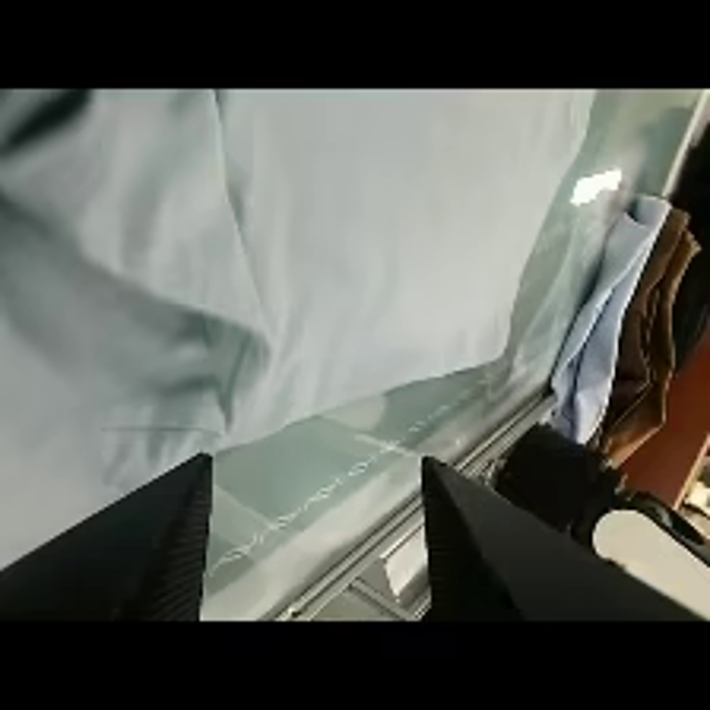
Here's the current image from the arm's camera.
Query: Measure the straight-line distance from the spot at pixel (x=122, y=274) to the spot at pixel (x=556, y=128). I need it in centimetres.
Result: 33.1 cm
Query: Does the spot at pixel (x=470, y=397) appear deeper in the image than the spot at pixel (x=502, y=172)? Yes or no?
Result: yes
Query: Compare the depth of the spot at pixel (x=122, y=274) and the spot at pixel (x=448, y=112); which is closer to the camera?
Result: the spot at pixel (x=122, y=274)
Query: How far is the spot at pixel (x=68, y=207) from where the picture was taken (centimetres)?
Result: 20.7 cm
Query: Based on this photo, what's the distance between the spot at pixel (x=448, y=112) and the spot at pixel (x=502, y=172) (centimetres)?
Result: 8.5 cm
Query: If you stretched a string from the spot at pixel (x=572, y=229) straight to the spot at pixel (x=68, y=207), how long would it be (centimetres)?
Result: 44.5 cm
